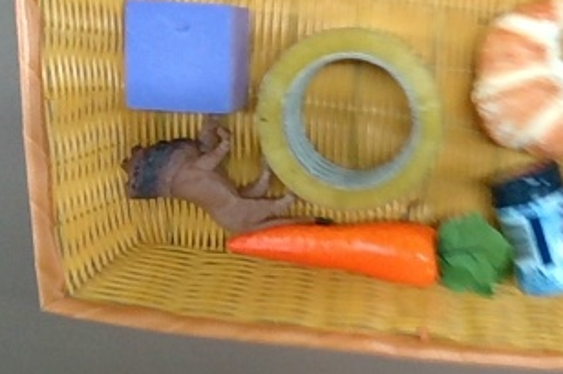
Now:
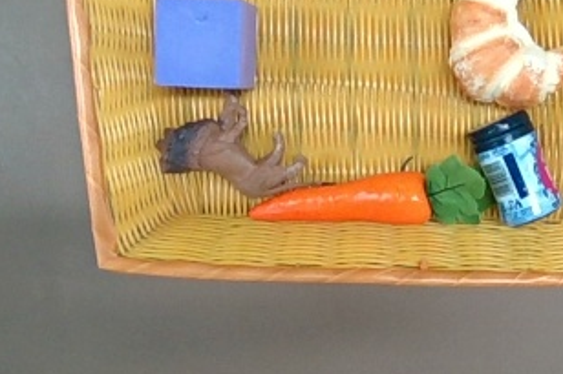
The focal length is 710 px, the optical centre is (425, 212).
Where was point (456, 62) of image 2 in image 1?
[480, 101]
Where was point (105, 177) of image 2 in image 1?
[53, 204]
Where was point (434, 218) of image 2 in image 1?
[441, 281]
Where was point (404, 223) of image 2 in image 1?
[407, 282]
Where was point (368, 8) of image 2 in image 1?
[383, 22]
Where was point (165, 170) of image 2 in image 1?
[130, 195]
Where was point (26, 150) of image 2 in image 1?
out of view
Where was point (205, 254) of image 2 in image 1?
[169, 300]
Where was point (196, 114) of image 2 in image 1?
[170, 131]
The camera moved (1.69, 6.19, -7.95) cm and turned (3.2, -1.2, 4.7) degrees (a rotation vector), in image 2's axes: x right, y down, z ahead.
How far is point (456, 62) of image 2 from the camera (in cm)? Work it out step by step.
Match in image 1: (480, 101)
Lens distortion: small
With the camera's turn undone = (480, 101) rotated by (-3.2, 1.2, -4.7) degrees = (487, 136)
Disparity in y = 136 - 62 = 74 px
Pixels from centre = 136 - 212 = -76 px
Depth = (focal length * move down - pixels from centre * move ahead) / disparity = (710 * 6.19 - (-76) * (-7.95)) / 74 = (4394.9 - 604.2) / 74 = 3790.7 / 74 = 51.2 cm
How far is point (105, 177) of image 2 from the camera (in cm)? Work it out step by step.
Match in image 1: (53, 204)
Lens distortion: small
With the camera's turn undone = (53, 204) rotated by (-3.2, 1.2, -4.7) degrees = (73, 273)
Disparity in y = 273 - 177 = 96 px
Pixels from centre = 273 - 212 = 61 px
Depth = (focal length * move down - pixels from centre * move ahead) / disparity = (710 * 6.19 - 61 * (-7.95)) / 96 = (4394.9 - (-484.95)) / 96 = 4879.85 / 96 = 50.8 cm
